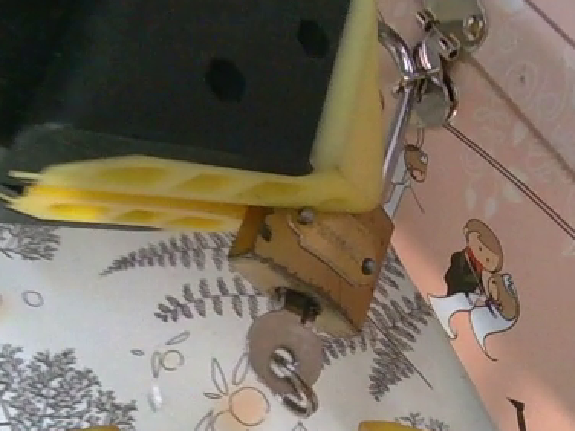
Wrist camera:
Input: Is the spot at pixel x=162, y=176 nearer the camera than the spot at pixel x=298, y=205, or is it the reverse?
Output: The spot at pixel x=162, y=176
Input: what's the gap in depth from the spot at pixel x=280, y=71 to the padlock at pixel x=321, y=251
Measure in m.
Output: 0.029 m
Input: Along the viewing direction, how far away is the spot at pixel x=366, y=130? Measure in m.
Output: 0.096 m
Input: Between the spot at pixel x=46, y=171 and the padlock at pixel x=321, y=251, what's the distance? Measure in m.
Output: 0.053 m
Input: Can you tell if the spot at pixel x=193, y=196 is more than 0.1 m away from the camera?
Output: No
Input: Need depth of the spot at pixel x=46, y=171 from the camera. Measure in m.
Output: 0.070 m
